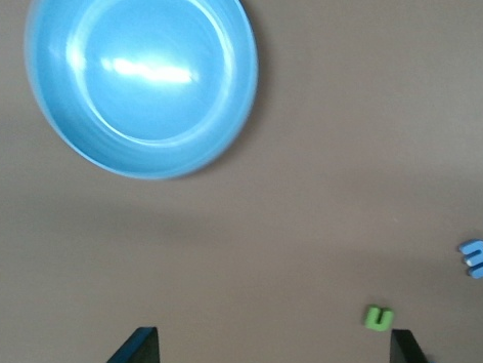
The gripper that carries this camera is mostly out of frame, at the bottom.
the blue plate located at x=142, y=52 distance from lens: 355 mm.
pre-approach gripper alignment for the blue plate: Left: 131 mm, up: 178 mm.
